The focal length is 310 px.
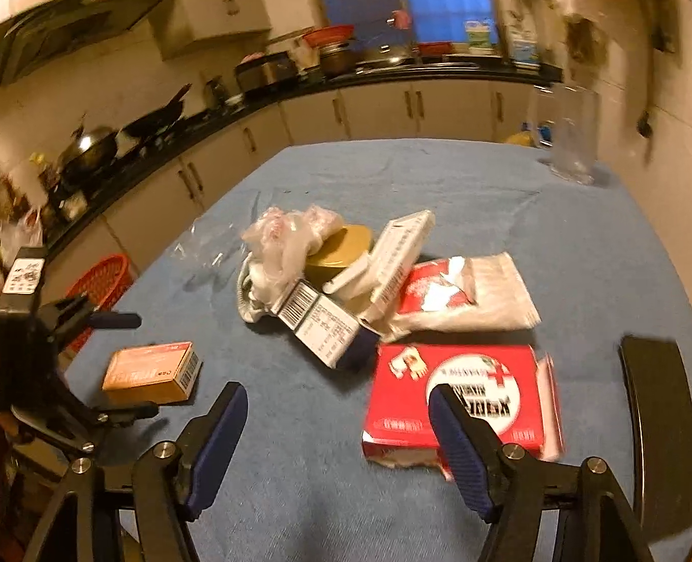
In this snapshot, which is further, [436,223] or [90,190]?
[90,190]

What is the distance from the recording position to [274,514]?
151mm

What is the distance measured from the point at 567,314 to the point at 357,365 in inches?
7.36

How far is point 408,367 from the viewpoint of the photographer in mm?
193

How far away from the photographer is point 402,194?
0.412m

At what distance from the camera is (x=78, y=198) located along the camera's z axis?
0.699 metres

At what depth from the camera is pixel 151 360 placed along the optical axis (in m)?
0.237

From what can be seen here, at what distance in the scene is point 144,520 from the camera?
0.137 feet

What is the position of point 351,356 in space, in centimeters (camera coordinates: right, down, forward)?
(0.4, 5.2, 21.3)

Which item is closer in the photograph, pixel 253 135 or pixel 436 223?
pixel 436 223

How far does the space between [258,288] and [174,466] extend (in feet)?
0.625

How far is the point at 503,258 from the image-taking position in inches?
9.70

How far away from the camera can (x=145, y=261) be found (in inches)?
37.63

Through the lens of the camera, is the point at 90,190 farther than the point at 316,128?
No

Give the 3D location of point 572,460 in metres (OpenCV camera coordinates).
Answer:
(0.148, 0.111, 0.136)

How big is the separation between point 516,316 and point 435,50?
1902mm

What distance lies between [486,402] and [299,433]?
12.5 centimetres

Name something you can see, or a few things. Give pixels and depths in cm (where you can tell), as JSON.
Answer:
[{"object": "red mesh basket", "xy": [99, 279]}, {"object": "red-and-white packet", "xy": [450, 294], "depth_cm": 22.2}, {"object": "white box", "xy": [328, 330], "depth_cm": 21.3}, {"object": "torn red box", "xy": [460, 391]}, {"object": "black phone", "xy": [658, 432]}, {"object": "plastic bag", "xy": [282, 243], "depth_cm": 23.3}]
